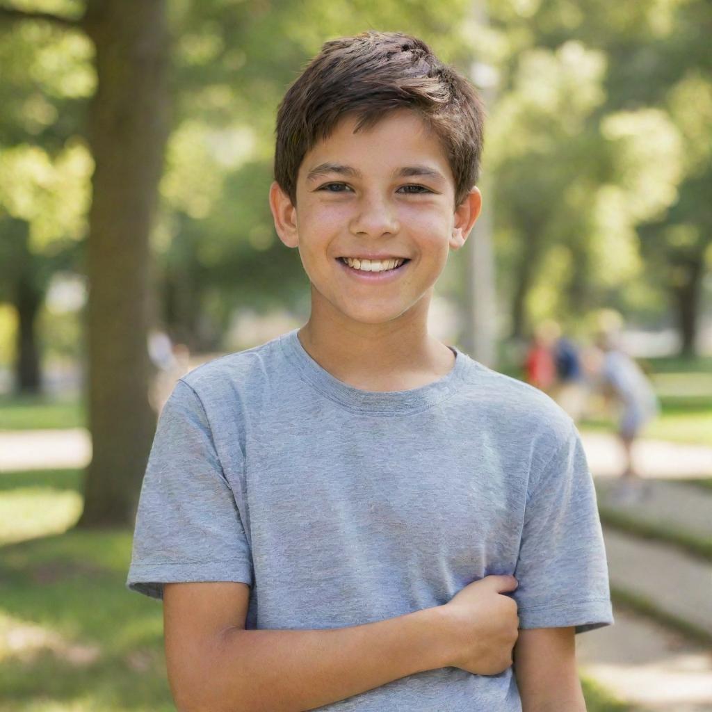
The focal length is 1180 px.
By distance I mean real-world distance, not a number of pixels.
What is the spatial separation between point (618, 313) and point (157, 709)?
65528 mm

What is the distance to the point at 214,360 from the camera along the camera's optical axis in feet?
7.06

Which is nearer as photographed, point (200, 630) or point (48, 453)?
point (200, 630)

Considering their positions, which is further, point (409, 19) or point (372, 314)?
point (409, 19)

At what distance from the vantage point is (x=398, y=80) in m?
2.08

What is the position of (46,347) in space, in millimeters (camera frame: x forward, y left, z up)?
(66938, 17574, 493)

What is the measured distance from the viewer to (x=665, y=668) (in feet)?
21.0

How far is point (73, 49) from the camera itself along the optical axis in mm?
13164

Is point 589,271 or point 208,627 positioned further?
point 589,271

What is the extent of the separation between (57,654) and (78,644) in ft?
0.66

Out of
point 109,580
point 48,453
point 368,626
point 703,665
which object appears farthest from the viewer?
point 48,453

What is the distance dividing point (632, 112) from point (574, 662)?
2741 cm

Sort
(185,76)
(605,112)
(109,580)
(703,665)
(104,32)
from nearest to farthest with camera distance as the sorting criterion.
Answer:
(703,665)
(109,580)
(104,32)
(185,76)
(605,112)

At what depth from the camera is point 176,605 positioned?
6.35 feet

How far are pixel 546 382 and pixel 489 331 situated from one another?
8.29 m

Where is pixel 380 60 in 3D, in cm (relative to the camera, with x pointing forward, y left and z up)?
(212, -4, 53)

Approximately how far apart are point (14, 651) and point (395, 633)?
15.9 feet

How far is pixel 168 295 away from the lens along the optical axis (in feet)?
166

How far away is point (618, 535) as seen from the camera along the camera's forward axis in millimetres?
10680

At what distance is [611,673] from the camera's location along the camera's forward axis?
6.27 metres

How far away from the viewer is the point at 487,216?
15.9 metres

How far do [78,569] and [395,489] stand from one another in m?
6.77

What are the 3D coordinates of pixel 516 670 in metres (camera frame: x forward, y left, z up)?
(2.07, -0.28, -0.55)
